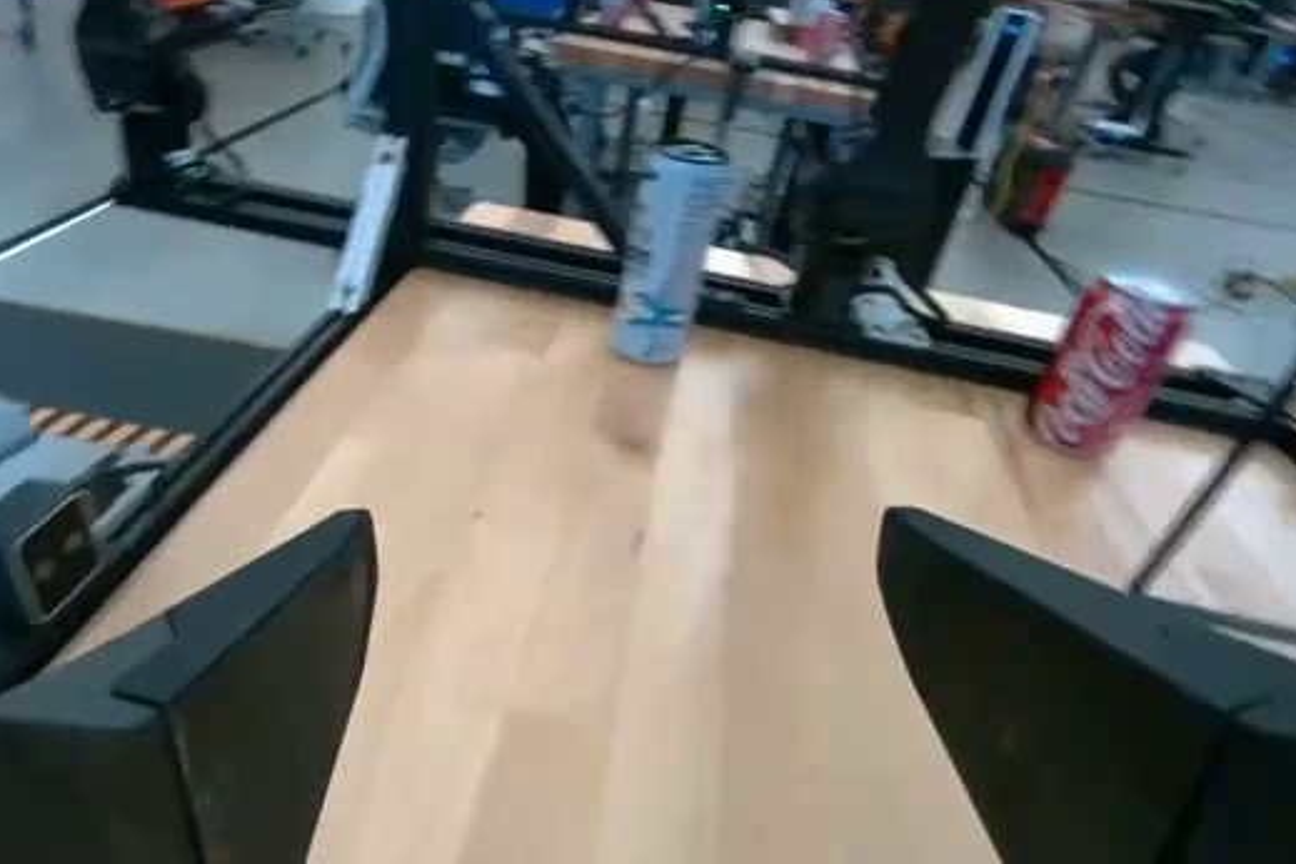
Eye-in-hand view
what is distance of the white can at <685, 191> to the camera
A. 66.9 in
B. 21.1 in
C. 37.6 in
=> B. 21.1 in
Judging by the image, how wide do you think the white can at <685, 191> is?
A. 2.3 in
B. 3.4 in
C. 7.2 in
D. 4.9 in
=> A. 2.3 in
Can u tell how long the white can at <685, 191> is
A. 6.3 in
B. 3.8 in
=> A. 6.3 in
